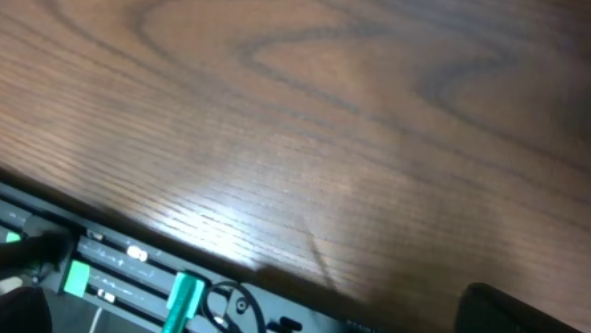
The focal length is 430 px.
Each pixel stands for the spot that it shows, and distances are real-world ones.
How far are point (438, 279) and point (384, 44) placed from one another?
0.17 meters

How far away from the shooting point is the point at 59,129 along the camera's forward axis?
342 millimetres

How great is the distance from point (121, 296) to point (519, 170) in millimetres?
298

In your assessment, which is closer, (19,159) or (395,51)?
(395,51)

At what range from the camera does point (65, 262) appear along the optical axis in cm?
31.1

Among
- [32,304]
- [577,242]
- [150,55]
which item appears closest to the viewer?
[32,304]

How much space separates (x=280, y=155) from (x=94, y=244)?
0.16 metres

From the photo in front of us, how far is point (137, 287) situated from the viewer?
0.31 m

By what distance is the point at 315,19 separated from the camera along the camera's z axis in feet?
1.06

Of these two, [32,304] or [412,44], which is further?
[412,44]

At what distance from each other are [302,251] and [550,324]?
0.25 m

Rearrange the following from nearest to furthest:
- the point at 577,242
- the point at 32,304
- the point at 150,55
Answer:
the point at 32,304 → the point at 577,242 → the point at 150,55

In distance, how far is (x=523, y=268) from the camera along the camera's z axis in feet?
1.01

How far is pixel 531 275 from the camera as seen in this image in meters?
0.31

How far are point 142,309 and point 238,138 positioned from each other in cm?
14.9

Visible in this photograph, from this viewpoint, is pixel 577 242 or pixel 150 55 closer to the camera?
pixel 577 242

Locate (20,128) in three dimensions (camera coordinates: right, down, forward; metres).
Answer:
(-0.237, -0.033, 0.346)

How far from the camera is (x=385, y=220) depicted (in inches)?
12.43

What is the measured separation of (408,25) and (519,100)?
9.1cm

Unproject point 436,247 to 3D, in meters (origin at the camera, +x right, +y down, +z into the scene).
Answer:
(0.097, 0.056, 0.312)

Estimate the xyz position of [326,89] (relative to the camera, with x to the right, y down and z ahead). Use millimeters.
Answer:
(22, -57, 322)

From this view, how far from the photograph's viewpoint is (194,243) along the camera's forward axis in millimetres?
328

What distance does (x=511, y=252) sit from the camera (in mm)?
308
